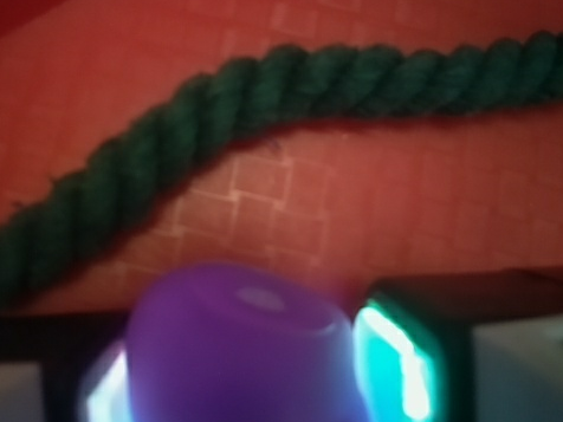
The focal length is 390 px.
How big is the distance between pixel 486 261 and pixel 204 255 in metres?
0.053

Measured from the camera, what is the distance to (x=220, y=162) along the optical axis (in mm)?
68

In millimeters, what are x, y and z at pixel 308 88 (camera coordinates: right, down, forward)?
(4, -20, 62)

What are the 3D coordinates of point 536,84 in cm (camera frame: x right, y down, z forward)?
(4.6, -2.3, 6.9)

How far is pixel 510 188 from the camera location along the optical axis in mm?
79

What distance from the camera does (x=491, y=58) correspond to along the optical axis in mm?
69

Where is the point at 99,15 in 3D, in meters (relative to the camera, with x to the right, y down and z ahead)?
(-0.033, -0.036, 0.067)

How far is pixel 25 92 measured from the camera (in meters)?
0.063

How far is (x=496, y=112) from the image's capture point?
8.0 cm

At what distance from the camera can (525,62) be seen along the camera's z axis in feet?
0.228

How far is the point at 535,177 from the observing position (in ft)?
0.263

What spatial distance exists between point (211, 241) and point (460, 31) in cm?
6.7

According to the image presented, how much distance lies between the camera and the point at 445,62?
0.221ft

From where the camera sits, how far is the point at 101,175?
56 millimetres

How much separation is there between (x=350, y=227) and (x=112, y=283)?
0.042 metres

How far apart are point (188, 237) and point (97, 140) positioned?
0.075 feet

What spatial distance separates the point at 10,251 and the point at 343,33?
6.9cm
